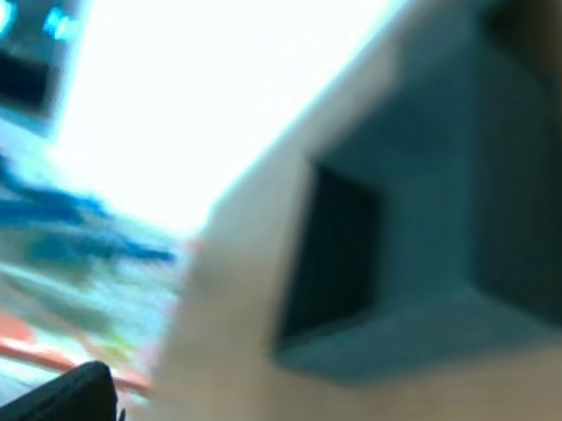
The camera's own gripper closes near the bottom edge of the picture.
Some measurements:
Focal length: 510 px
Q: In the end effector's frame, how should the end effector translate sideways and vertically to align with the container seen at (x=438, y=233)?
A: Shift 6 cm to the right and 9 cm down.
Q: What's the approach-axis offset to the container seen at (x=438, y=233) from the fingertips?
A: 25 cm from the fingertips.
